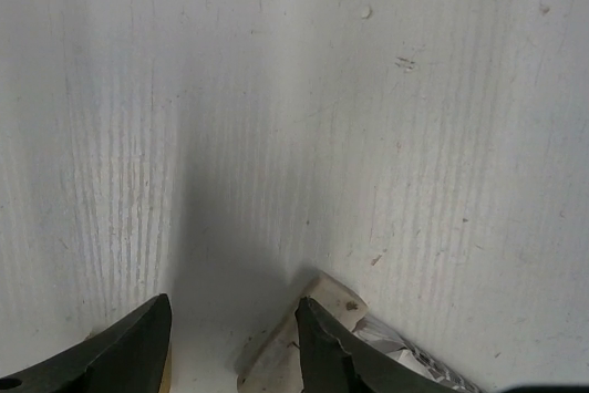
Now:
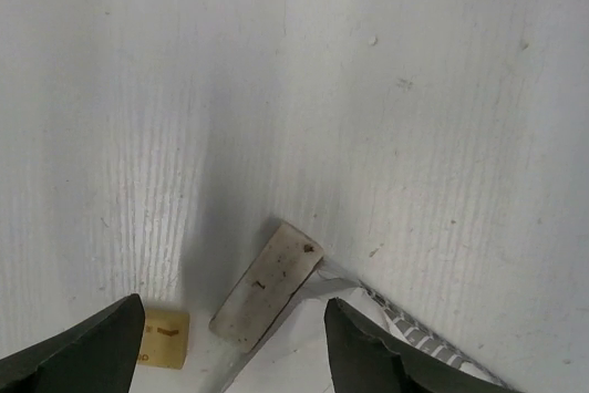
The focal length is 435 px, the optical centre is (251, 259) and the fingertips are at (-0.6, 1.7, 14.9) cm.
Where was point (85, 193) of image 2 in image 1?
[38, 211]
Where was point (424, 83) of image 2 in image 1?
[428, 61]
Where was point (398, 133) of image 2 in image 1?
[399, 121]
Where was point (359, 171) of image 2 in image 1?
[355, 167]
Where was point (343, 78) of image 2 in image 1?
[332, 57]
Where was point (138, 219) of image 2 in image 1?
[103, 238]
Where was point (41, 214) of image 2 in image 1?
out of view
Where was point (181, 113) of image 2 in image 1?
[143, 110]
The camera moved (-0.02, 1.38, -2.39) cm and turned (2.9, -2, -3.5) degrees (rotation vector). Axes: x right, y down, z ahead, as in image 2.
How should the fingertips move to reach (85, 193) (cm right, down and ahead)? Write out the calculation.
In image 1: (38, 211)
Lens distortion: small
Corrected for the turn = (38, 211) rotated by (-2.9, 2, 3.5) degrees = (60, 222)
Parallax in y = 222 - 193 = 29 px
Pixels from centre = 222 - 259 = -37 px
Depth = (focal length * move down - pixels from centre * move ahead) / parallax = (435 * 1.38 - (-37) * (-2.39)) / 29 = (600.3 - 88.43) / 29 = 511.87 / 29 = 17.7 cm
Right of the camera = (x - centre x) * depth / focal length = (85 - 251) * 17.7 / 435 = -6.8 cm
Down from the camera = (y - centre y) * depth / focal length = (193 - 259) * 17.7 / 435 = -2.7 cm
Offset = (right, down, depth) - fingertips = (-6.8, -2.7, 17.7) - (-0.6, 1.7, 14.9) = (-6.2, -4.4, 2.8) cm
Is that point where the fingertips would close? no
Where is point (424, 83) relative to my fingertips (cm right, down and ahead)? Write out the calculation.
In image 1: (428, 61)
Lens distortion: small
Corrected for the turn = (428, 61) rotated by (-2.9, 2, 3.5) degrees = (453, 96)
Parallax in x = 453 - 424 = 29 px
Pixels from centre = 453 - 251 = 202 px
Depth = (focal length * move right - pixels from centre * move ahead) / parallax = (435 * (-0.02) - 202 * (-2.39)) / 29 = (-8.7 - (-482.78)) / 29 = 474.08 / 29 = 16.3 cm
Right of the camera = (x - centre x) * depth / focal length = (424 - 251) * 16.3 / 435 = 6.5 cm
Down from the camera = (y - centre y) * depth / focal length = (83 - 259) * 16.3 / 435 = -6.6 cm
Offset = (right, down, depth) - fingertips = (6.5, -6.6, 16.3) - (-0.6, 1.7, 14.9) = (7.1, -8.3, 1.4) cm
Is that point where the fingertips would close? no
